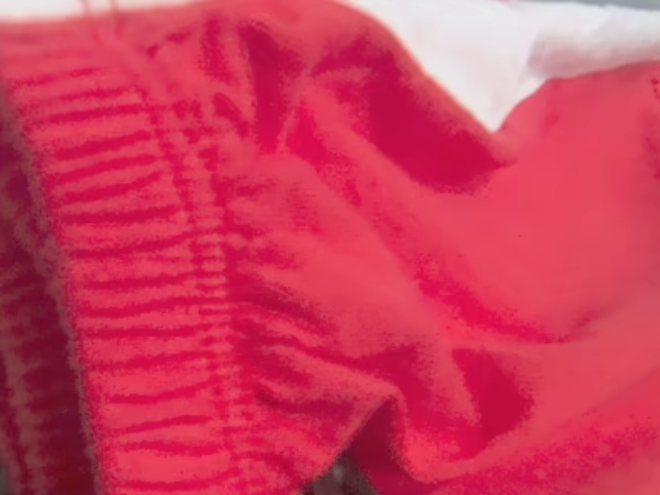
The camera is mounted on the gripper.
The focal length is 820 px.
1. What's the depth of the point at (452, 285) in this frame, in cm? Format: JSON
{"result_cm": 13.9}
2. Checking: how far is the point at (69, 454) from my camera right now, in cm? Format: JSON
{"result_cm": 8.5}
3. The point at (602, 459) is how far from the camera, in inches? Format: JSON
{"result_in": 5.5}
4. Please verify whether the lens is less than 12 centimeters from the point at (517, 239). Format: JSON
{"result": false}
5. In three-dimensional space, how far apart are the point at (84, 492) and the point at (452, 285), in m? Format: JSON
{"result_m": 0.074}
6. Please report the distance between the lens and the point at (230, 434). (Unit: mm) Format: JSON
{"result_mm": 86}
